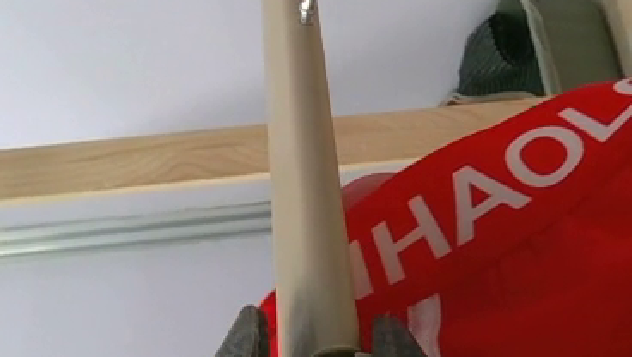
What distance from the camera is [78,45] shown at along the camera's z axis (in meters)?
0.656

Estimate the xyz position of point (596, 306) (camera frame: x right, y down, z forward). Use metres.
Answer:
(0.064, 0.029, 0.165)

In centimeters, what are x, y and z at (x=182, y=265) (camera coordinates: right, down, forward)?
(-15.9, 10.6, 90.4)

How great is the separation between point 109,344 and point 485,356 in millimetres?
764

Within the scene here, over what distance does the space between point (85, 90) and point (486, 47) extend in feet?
1.213

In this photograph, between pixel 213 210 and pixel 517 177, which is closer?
pixel 517 177

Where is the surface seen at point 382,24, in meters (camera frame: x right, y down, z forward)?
(0.060, -0.136, 0.666)

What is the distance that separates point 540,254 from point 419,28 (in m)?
0.526

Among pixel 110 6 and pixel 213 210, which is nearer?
pixel 110 6

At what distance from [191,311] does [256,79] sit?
1.019 ft

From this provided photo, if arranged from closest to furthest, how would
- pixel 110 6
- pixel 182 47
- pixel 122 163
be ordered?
pixel 122 163
pixel 110 6
pixel 182 47

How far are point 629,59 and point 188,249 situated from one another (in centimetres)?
57.7

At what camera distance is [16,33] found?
63.6 cm

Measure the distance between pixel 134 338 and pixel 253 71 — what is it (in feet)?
1.182

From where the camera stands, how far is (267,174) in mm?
330

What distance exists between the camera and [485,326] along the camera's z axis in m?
0.168

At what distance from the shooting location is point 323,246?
144 mm

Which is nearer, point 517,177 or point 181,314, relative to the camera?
point 517,177

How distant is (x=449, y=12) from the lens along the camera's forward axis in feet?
2.170

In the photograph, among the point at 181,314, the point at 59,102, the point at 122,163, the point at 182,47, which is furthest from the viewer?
the point at 181,314

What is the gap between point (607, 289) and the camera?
16.5 centimetres

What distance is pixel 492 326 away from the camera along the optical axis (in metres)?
0.168

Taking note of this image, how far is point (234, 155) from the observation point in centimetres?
33.3
